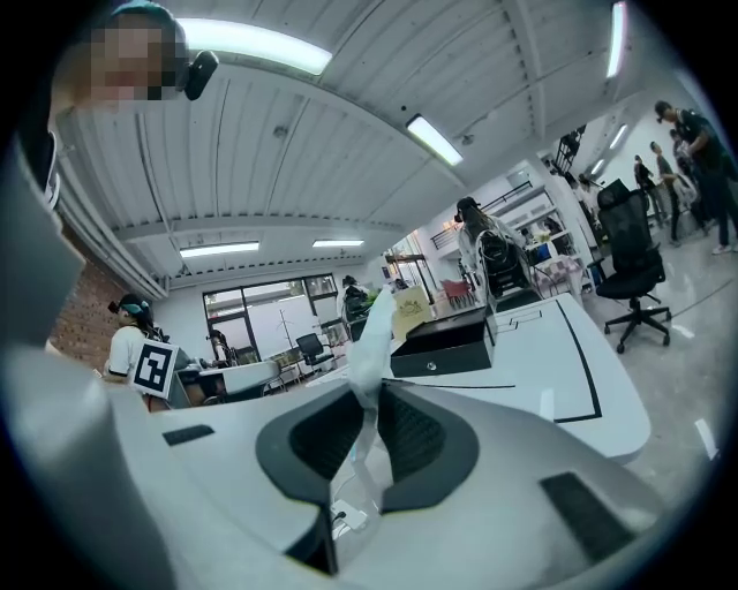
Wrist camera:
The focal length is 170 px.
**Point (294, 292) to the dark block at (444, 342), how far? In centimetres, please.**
About 475.0 centimetres.

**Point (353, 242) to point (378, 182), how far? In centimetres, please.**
About 143.4 centimetres.

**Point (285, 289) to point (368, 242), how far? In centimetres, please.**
About 262.6 centimetres.

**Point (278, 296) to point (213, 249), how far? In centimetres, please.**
About 240.3 centimetres.

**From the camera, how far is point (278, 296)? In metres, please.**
About 4.342 metres.

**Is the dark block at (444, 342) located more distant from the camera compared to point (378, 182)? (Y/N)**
N.

